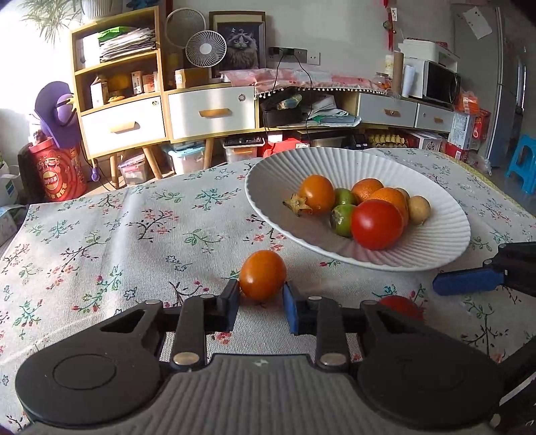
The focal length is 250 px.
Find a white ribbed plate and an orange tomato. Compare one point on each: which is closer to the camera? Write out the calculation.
White ribbed plate: at (268, 174), depth ≈ 22.9 cm
Orange tomato: at (262, 279), depth ≈ 13.6 cm
Compare the depths: 13.6 < 22.9
Answer: orange tomato
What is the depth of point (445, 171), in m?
0.346
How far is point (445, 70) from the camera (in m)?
0.988
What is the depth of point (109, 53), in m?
0.643
